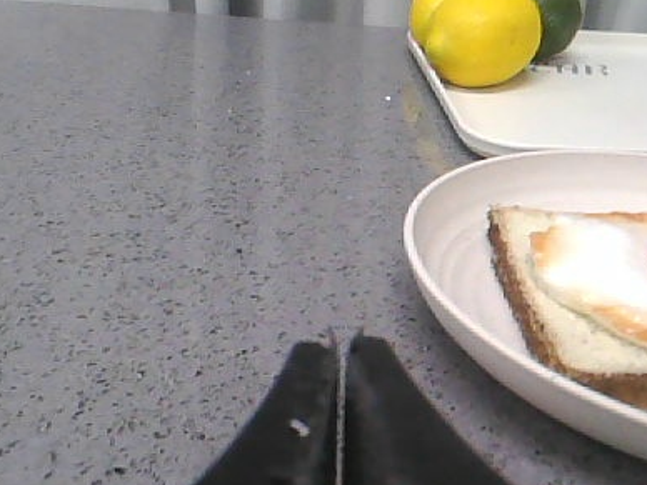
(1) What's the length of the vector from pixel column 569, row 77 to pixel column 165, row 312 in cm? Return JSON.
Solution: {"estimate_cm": 38.5}
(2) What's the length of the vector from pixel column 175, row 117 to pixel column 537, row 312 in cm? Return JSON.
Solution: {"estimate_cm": 26.2}
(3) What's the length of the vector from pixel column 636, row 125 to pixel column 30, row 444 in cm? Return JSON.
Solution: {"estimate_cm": 38.5}
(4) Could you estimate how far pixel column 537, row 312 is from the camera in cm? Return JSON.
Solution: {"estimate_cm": 25.4}
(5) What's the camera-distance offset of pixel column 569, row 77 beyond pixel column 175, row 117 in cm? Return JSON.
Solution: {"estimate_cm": 10.8}
